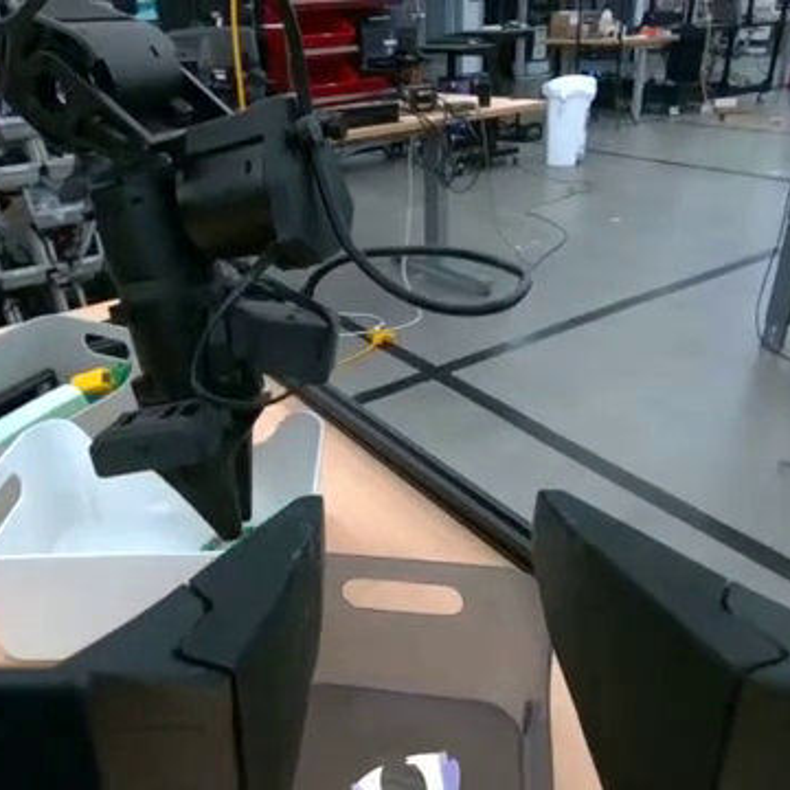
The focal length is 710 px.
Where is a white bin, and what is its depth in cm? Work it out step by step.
Position in the image: (571, 88)
Opposite edges: (569, 75), (569, 165)
Size in pixels = 165 - 75 = 90 px
Actual size ≈ 61.2 cm
Distance from the camera = focal length · actual size / size in pixels = 710 · 61.2 / 90 = 482.8 cm
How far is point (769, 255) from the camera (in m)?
3.387
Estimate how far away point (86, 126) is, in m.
0.331
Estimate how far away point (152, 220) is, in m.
0.350
